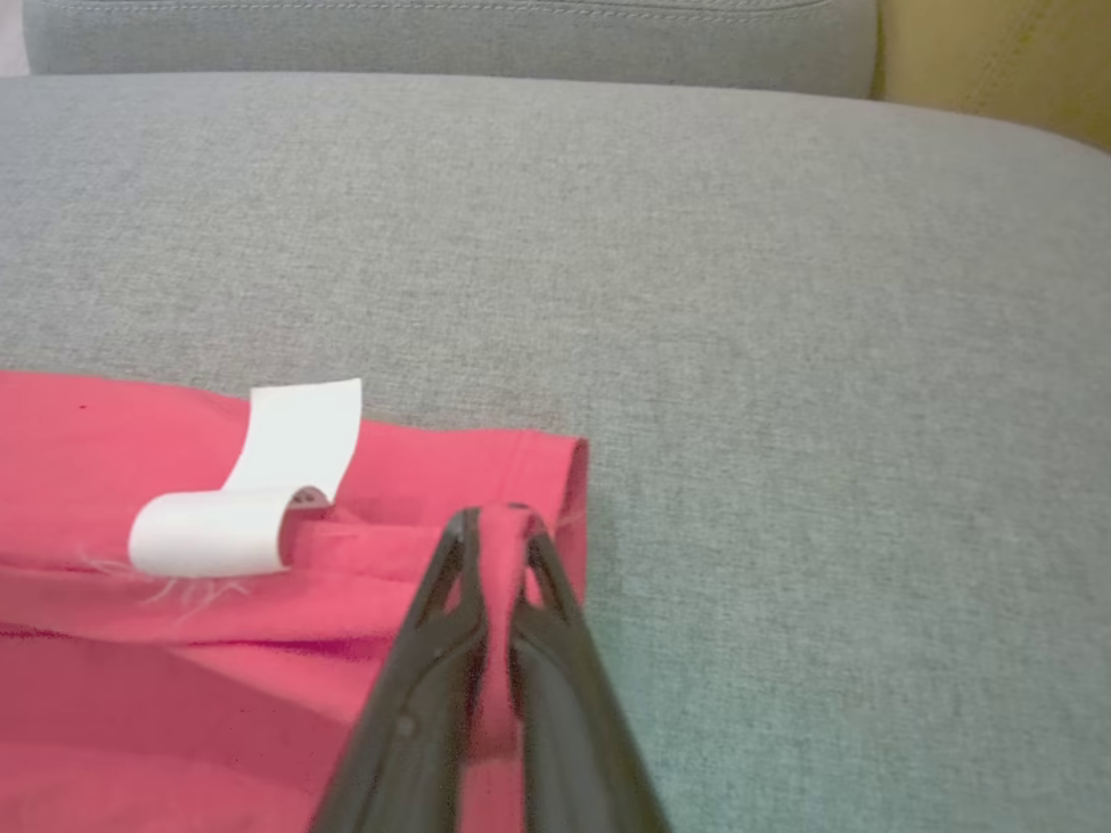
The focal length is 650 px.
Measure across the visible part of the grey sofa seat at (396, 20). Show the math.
Actual span ≈ 52.0 cm
Edge pixels: (25, 20), (875, 20)
Apparent span = 875 - 25 = 850 px
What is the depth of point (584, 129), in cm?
25.6
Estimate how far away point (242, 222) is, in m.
0.228
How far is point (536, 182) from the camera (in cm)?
23.7
